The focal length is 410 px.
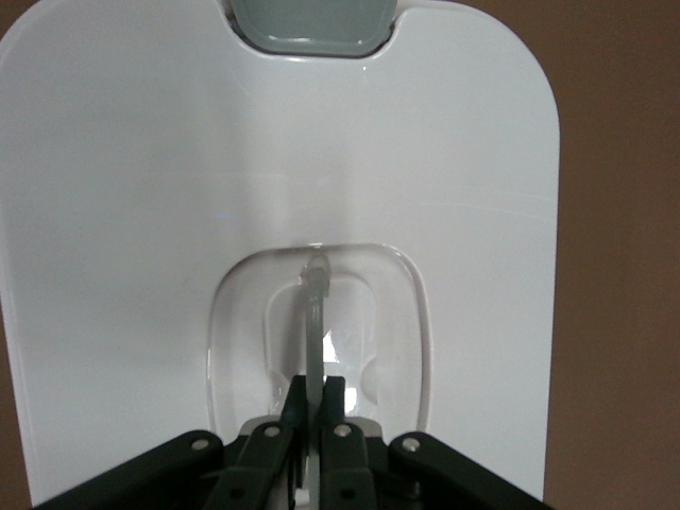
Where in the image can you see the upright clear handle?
(316,318)

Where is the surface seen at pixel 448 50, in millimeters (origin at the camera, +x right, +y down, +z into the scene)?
(47, -93, 182)

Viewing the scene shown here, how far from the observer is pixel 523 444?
21.5 cm

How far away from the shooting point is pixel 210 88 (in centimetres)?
16.4

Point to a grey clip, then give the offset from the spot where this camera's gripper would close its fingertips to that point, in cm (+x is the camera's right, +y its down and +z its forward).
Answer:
[309, 24], offset (-0.3, -15.6, 0.0)

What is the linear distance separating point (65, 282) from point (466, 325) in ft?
0.573

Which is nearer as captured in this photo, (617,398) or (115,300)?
(115,300)

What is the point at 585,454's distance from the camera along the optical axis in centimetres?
40.7

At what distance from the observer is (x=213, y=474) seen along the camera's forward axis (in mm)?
106

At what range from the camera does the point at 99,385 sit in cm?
16.8

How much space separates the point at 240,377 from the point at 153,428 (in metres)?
0.042

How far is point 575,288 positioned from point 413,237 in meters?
0.278

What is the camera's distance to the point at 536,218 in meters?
0.201

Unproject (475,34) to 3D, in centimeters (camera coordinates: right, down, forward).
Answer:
(5.9, -10.1, 18.3)

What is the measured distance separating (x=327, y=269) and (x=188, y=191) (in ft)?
0.212

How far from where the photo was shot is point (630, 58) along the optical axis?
0.379 m

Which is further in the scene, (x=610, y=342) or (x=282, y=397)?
(x=610, y=342)

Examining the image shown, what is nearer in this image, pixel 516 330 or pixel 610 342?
pixel 516 330

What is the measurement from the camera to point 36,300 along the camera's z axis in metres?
0.161
